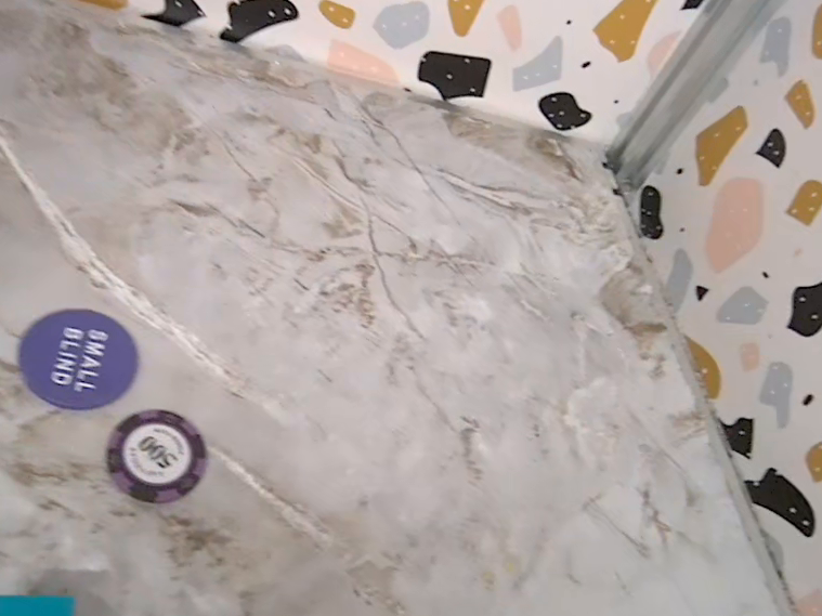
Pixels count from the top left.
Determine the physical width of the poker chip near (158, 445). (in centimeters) ~3.9 cm
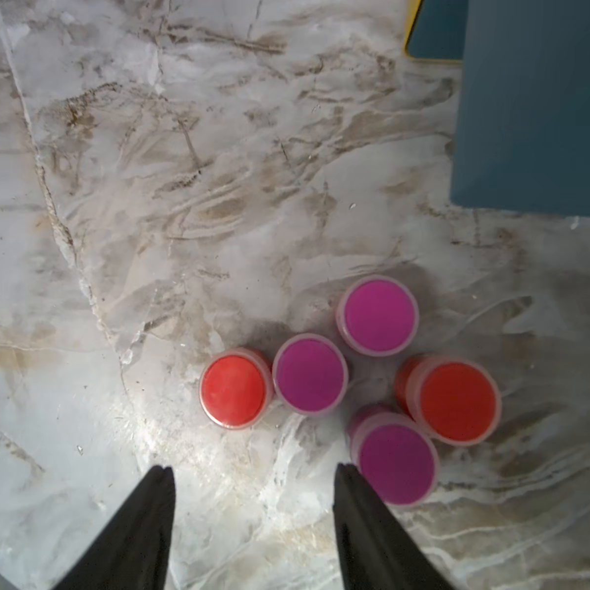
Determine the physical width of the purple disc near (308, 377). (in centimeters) ~3.0 cm
